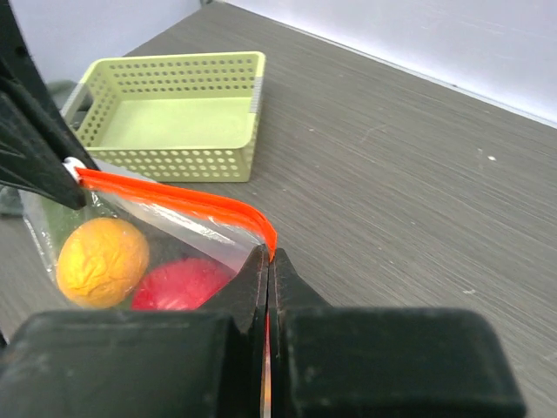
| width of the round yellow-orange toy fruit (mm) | 57 |
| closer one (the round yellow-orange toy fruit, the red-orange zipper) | red-orange zipper |
